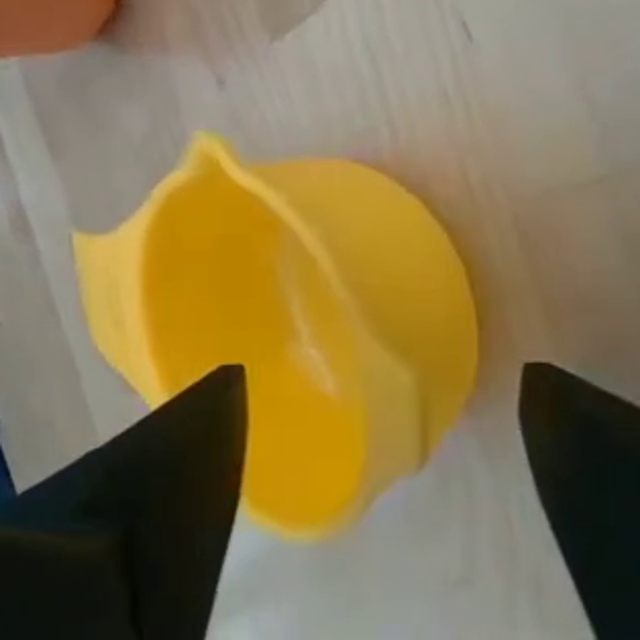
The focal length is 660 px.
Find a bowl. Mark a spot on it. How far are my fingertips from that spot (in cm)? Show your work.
Where the fingertips would meet: pixel (380, 389), depth ~ 10.9 cm
Bowl: pixel (272, 365), depth ~ 15.7 cm
Forward = object depth - fingertip depth = 15.7 - 10.9 = 4.8 cm
Right of the fingertips ~ -2.1 cm
Down from the fingertips ~ 0.3 cm
Total distance = sqrt(forward**2 + right**2 + down**2) = sqrt(4.8**2 + (-2.1)**2 + 0.3**2) = 5.2 cm
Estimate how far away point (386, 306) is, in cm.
10.2
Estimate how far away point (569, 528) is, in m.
0.09
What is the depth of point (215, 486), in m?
0.08
